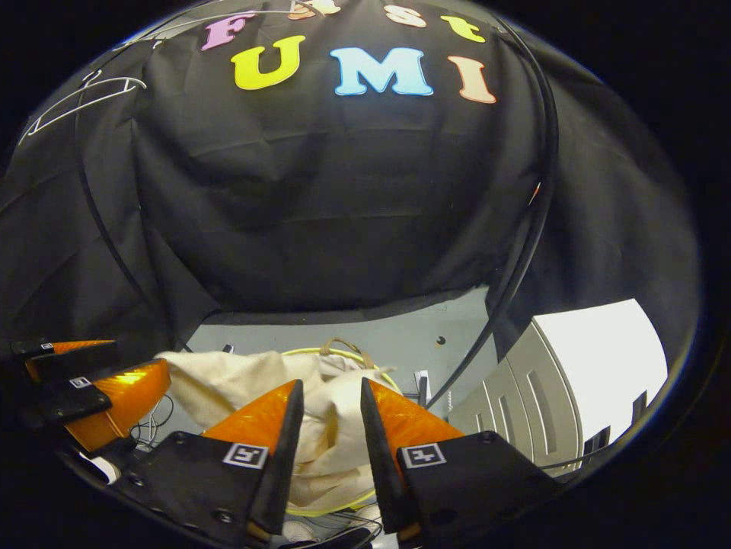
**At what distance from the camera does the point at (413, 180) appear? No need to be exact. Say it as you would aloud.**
Eighty centimetres.

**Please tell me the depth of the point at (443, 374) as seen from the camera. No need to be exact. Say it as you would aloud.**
Eighty-eight centimetres.

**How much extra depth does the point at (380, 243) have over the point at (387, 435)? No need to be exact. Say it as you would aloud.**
Eighty-seven centimetres.

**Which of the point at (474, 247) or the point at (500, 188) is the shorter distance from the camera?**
The point at (500, 188).

